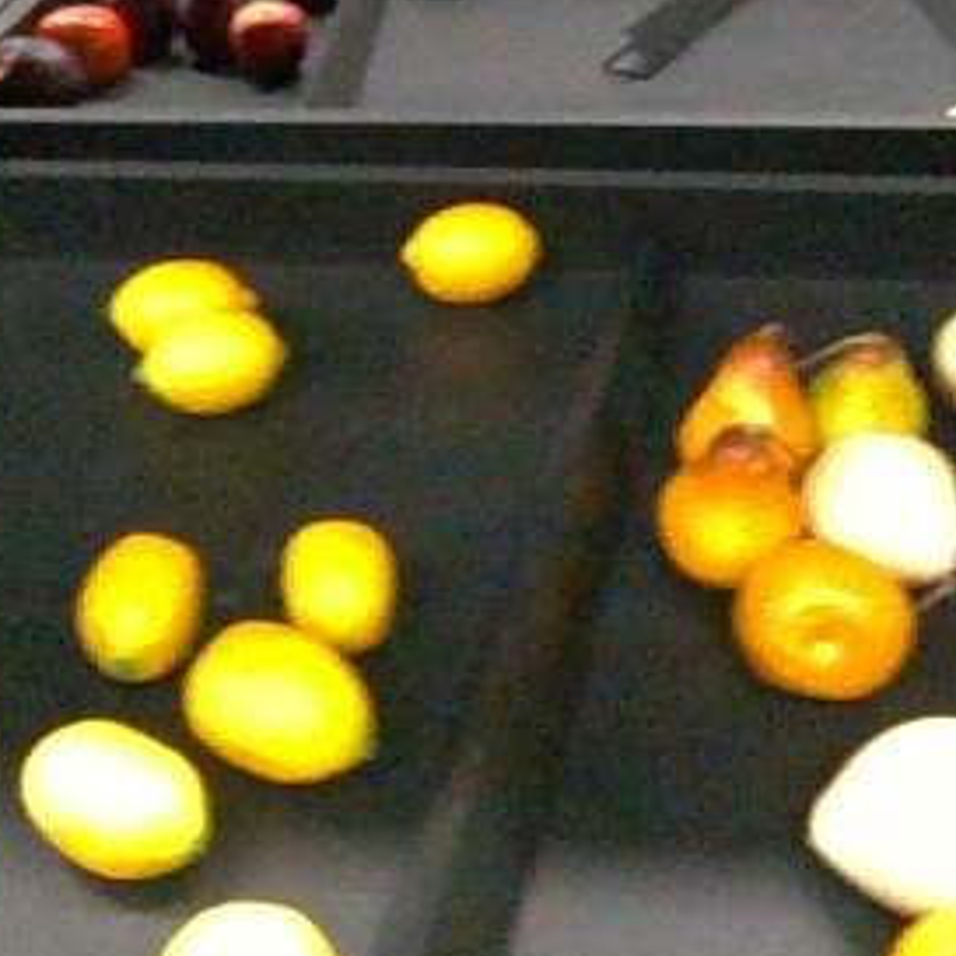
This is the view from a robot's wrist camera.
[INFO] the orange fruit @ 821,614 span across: 8.0 centimetres
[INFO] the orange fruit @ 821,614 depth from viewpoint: 64.6 centimetres
